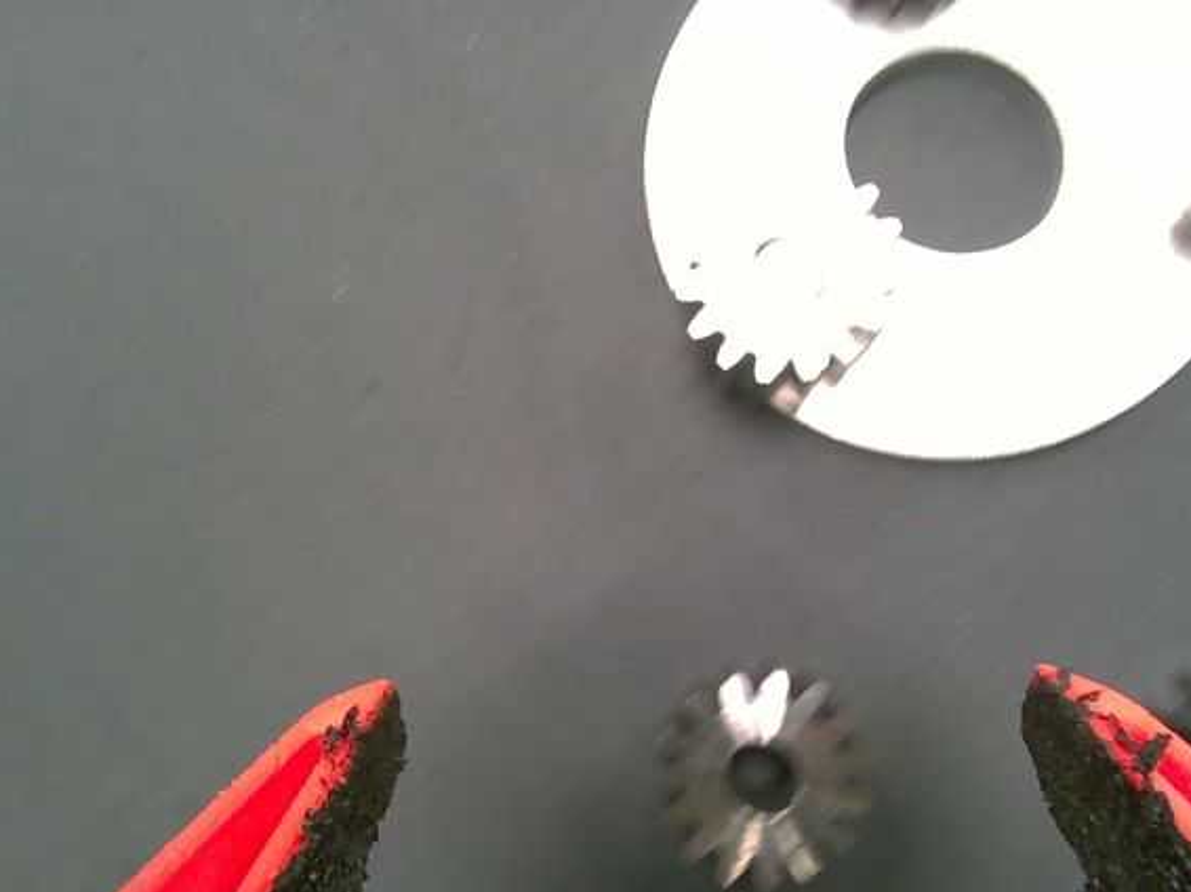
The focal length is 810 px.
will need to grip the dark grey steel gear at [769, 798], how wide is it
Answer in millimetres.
43
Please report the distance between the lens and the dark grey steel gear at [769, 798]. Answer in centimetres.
17.6
